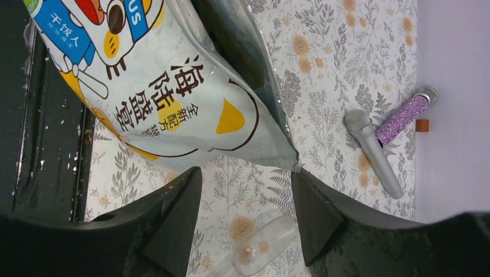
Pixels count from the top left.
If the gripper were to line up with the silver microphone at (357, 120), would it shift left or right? right
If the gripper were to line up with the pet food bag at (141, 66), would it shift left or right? left
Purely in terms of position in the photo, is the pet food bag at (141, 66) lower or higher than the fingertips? higher
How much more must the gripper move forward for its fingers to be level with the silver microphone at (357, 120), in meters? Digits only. 0.271
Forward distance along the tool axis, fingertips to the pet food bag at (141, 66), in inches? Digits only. 3.2
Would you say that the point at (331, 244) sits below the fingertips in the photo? yes
